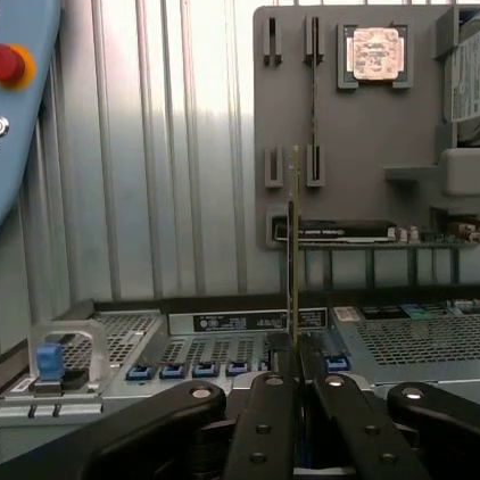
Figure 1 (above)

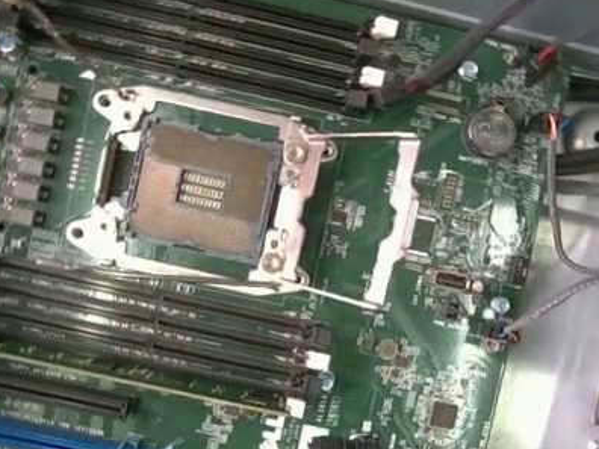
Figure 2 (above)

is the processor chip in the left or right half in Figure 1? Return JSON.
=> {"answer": "right"}
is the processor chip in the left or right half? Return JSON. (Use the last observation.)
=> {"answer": "left"}
